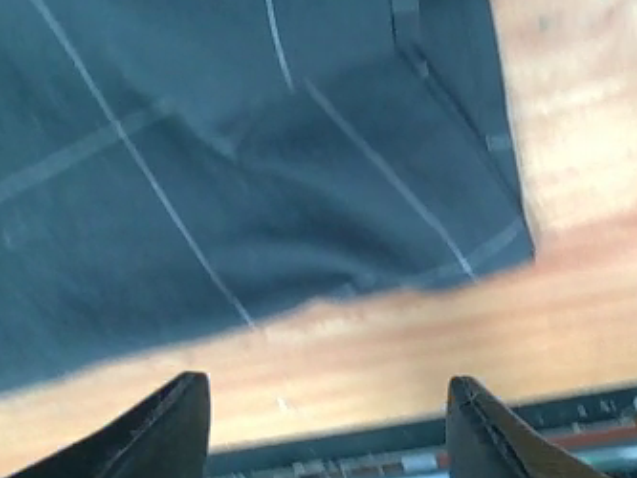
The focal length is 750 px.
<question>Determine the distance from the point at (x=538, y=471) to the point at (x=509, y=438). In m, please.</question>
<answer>0.014m</answer>
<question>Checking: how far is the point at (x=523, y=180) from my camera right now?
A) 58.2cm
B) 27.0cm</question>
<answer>B</answer>
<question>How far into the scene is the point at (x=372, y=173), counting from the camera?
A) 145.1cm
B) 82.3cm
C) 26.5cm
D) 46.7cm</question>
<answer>C</answer>
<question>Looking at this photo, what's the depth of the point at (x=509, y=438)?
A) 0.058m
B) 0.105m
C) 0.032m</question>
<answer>B</answer>
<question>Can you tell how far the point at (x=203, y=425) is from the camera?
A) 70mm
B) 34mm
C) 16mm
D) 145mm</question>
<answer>D</answer>
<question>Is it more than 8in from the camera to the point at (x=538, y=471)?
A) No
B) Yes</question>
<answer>A</answer>
